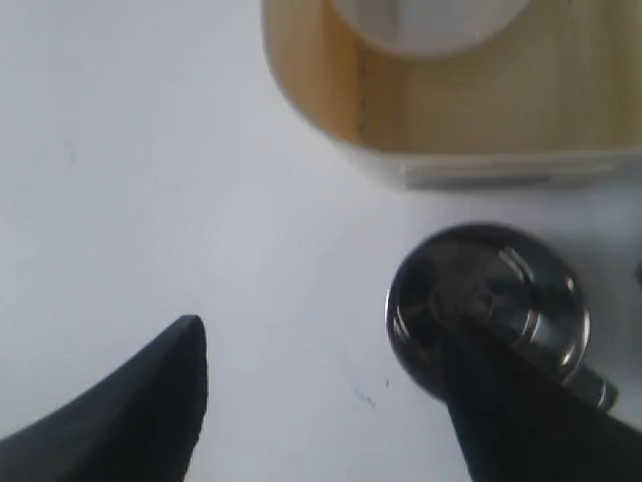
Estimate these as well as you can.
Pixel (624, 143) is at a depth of 30.4 centimeters.
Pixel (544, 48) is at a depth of 32.5 centimeters.
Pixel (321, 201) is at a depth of 32.8 centimeters.
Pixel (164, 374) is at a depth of 9.0 centimeters.
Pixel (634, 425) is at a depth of 27.9 centimeters.
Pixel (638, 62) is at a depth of 30.8 centimeters.
